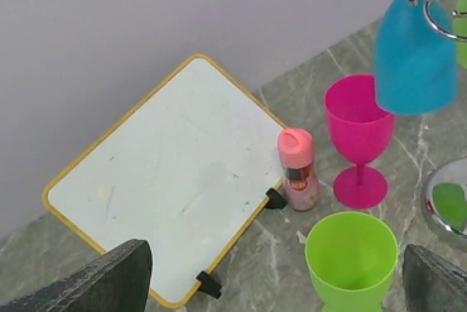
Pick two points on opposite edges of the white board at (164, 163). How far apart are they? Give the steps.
Actual size ≈ 20.8 cm
Edge pixels: (117, 124), (243, 229)
Size in the image = √((243 - 117)² + (229 - 124)²) = 164 px
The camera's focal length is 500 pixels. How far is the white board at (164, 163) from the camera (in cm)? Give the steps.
Distance = focal length · actual size / size in the image = 500 · 20.8 / 164 = 63.4 cm
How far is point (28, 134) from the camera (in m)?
0.646
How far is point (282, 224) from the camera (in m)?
0.671
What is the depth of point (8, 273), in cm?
67.9
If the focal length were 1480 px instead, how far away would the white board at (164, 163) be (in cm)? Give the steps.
Distance = focal length · actual size / size in the image = 1480 · 20.8 / 164 = 187.7 cm
